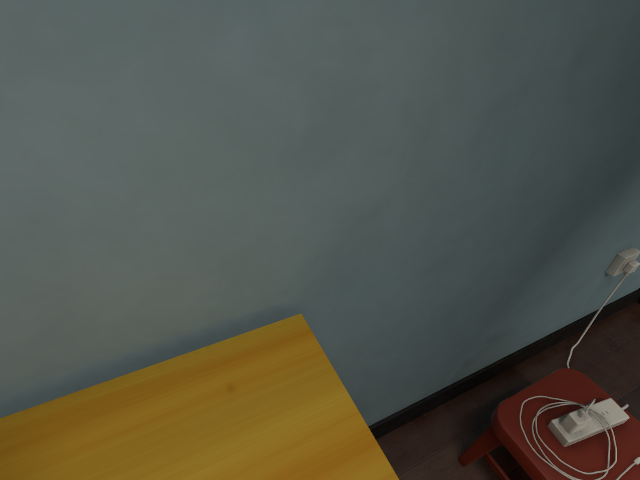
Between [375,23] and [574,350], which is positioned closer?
[375,23]

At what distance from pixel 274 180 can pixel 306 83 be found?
122 millimetres

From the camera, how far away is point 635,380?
4.606 ft

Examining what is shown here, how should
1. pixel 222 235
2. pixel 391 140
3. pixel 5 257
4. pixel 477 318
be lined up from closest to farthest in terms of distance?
1. pixel 5 257
2. pixel 222 235
3. pixel 391 140
4. pixel 477 318

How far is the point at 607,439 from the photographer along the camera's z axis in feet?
3.039

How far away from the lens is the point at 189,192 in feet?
1.432

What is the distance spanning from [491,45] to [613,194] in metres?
0.705

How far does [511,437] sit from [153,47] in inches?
42.03

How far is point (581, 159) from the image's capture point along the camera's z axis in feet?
2.607

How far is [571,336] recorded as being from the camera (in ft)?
5.094

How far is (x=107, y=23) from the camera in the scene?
12.43 inches

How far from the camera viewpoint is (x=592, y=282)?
4.291 feet

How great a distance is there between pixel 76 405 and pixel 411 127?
0.571 m

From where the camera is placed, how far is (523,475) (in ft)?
3.714

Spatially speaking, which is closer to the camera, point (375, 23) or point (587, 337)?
point (375, 23)

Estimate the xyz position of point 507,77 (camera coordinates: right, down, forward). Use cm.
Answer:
(27.7, -24.0, 56.0)

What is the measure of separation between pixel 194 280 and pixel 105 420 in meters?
0.197

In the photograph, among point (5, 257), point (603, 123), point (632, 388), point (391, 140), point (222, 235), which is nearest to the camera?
point (5, 257)

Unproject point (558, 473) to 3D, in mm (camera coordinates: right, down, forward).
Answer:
(541, 529, 861)

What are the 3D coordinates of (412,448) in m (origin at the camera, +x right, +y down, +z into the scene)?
(0.287, 0.647, 1.178)

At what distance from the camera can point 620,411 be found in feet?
3.127

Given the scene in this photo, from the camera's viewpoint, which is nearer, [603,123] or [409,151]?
[409,151]

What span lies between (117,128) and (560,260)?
1125mm
